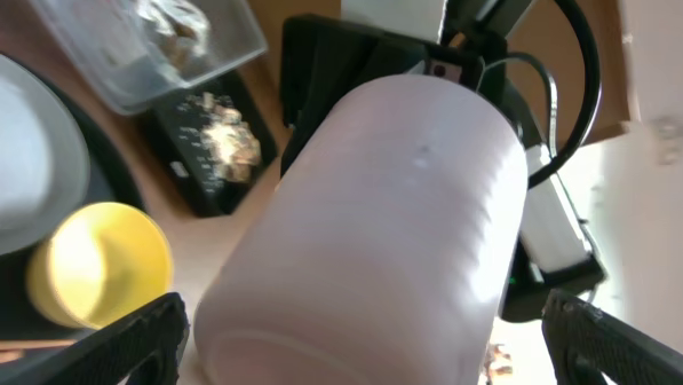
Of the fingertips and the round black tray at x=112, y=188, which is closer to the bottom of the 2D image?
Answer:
The fingertips are closer to the bottom edge than the round black tray at x=112, y=188.
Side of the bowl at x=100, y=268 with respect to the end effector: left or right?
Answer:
Left, no doubt.
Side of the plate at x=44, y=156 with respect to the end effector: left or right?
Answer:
Left, no doubt.
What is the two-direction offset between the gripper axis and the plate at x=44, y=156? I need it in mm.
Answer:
It's 313 mm left and 64 mm down in the gripper's frame.
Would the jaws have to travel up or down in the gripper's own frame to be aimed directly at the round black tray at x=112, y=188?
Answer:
Shift down.
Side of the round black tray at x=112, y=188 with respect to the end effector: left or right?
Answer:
Left, no doubt.
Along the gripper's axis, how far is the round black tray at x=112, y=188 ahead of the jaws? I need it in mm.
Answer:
Roughly 298 mm ahead of the tips.
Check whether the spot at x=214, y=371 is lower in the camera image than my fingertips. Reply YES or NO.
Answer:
YES.
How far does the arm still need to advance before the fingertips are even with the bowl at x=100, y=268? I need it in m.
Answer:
About 0.225 m along the axis.
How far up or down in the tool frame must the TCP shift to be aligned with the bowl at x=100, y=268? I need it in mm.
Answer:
The gripper's vertical error to the bowl at x=100, y=268, expressed in its own frame, is 174 mm down.
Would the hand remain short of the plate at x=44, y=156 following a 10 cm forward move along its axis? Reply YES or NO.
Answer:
YES
